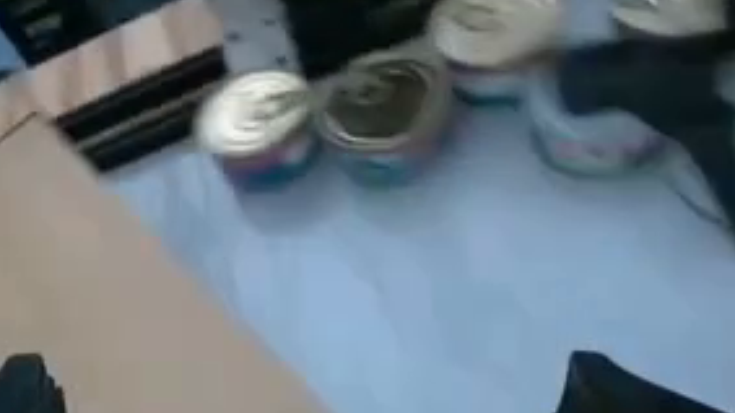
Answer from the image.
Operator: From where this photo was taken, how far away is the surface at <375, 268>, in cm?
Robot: The surface at <375, 268> sits about 51.3cm away.
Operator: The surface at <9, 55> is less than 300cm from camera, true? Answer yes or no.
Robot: Yes
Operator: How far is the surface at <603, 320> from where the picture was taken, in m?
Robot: Looks like 0.454m.
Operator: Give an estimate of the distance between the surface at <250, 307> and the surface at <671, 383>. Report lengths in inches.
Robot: Best guess: 9.4in.
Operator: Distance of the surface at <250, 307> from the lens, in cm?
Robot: 52.0cm.
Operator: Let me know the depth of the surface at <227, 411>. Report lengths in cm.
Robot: About 30.7cm from the camera.
